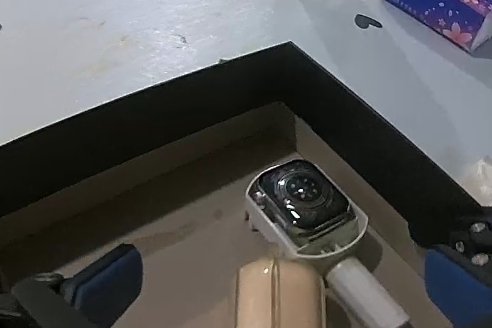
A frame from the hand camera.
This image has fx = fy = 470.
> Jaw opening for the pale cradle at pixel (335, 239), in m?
That'd be about 0.061 m.
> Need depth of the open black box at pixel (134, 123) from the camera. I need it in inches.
8.9 in, roughly.
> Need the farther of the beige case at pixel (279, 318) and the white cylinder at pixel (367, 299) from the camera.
That's the white cylinder.
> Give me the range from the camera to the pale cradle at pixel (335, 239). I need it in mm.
It's roughly 229 mm from the lens.
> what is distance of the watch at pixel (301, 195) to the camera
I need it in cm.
Estimated at 23.7 cm.
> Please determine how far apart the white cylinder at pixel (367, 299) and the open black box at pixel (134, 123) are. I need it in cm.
roughly 14.3 cm
